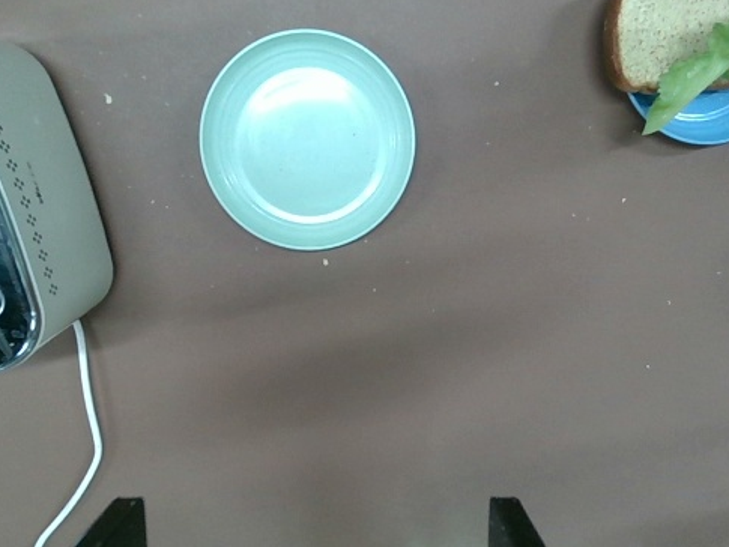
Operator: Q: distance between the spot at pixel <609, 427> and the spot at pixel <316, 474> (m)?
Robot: 0.340
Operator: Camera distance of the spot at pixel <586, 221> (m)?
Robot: 0.608
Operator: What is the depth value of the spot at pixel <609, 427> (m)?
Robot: 0.666
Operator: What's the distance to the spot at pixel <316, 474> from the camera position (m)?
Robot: 0.647
